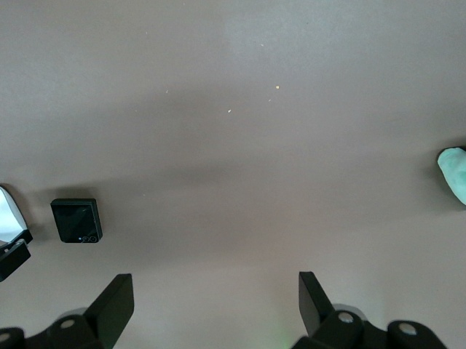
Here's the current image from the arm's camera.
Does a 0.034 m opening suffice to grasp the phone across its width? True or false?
false
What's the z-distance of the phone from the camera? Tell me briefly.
It's roughly 0.487 m from the lens.
